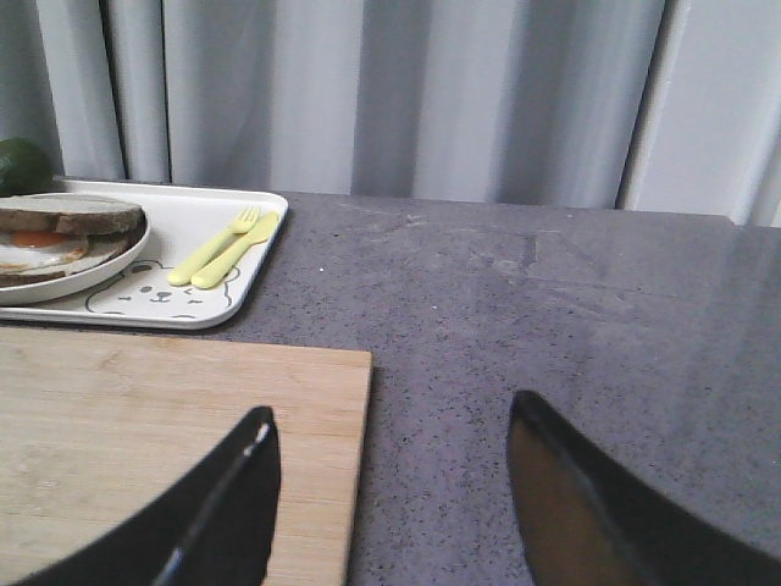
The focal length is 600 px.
* **the round white plate @ (57, 287) left or right of hand:** left
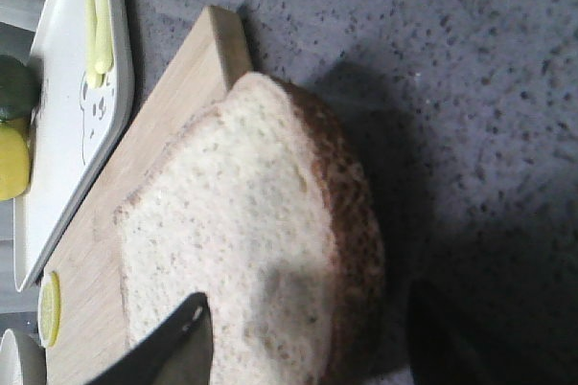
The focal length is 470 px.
* **the top bread slice @ (250, 214) left or right of hand:** left
